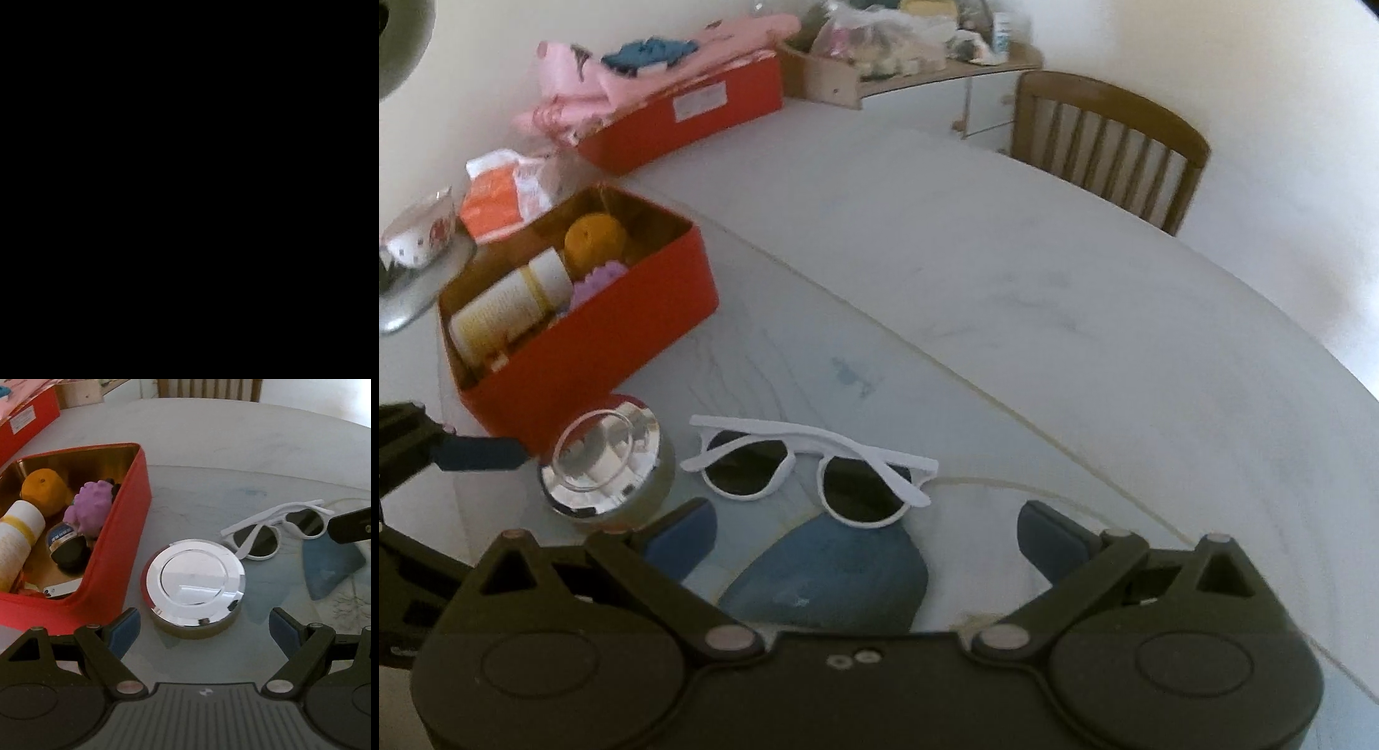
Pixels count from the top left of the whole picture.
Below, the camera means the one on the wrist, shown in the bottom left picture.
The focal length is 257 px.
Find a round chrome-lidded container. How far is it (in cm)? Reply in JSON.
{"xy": [195, 578], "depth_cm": 17.8}
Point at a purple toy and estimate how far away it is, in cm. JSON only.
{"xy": [92, 509], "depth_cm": 19.3}
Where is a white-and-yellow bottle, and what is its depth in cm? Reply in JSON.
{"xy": [6, 548], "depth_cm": 17.1}
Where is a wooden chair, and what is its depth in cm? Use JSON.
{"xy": [207, 380], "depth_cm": 93.6}
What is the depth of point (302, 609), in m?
0.188
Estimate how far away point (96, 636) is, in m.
0.087
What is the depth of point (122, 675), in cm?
6.3
